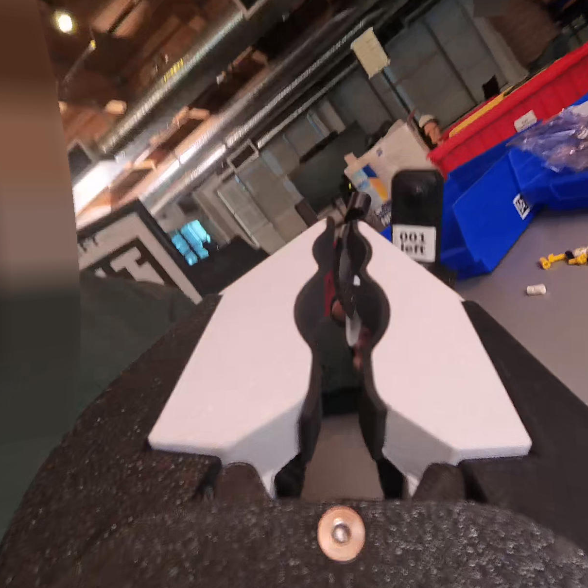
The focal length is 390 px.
Q1. From where this photo was taken, how far away is the surface at <518, 391> in centimetres?
A1. The distance between the lens and the surface at <518, 391> is 6.9 cm.

Q2. The red bin at <534, 91> from the surface at <518, 391>, distance in centimetres?
A2. The distance separating the red bin at <534, 91> and the surface at <518, 391> is roughly 85.6 cm.

Q3. Give an estimate of the distance between the surface at <527, 28> and the surface at <386, 350>. (Unit: centimetres)
A3. The direct distance between the surface at <527, 28> and the surface at <386, 350> works out to 401.3 cm.

Q4. From where this photo was taken, how far away is the red bin at <534, 91> in centimetres?
A4. Seen from the camera, the red bin at <534, 91> lies at a depth of 68.1 cm.

Q5. What's the range from the camera to the surface at <386, 350> in centimetres?
A5. The distance from the camera to the surface at <386, 350> is 8.0 cm.

Q6. Tell me which of the surface at <148, 13> and the surface at <294, 340> is more distant from the lens.
A6. Of the surface at <148, 13> and the surface at <294, 340>, the one farther from the camera is the surface at <148, 13>.

